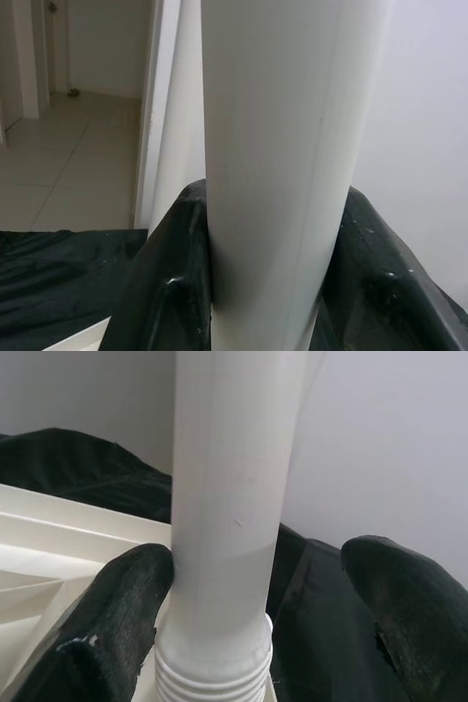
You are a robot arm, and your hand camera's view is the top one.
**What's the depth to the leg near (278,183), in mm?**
56 millimeters

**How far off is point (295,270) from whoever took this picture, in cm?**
6.4 centimeters

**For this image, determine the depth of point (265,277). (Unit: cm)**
6.5 centimeters

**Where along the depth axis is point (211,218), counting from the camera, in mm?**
66 millimeters

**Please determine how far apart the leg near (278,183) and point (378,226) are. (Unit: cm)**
2.5 centimeters

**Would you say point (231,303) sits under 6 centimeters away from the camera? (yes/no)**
no

